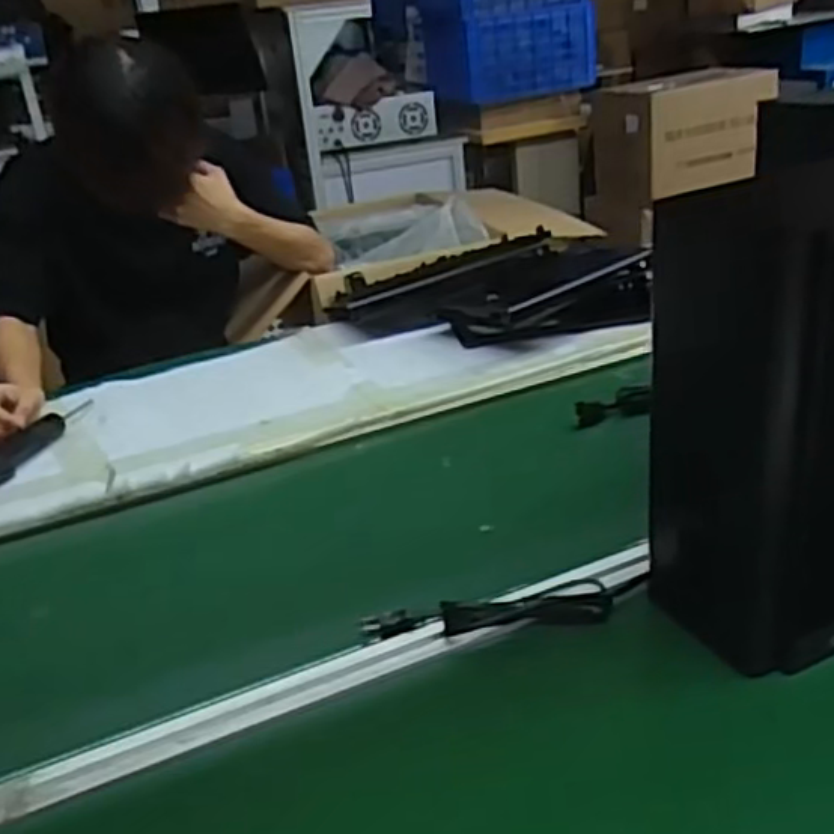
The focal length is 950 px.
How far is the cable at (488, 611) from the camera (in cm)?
81.8
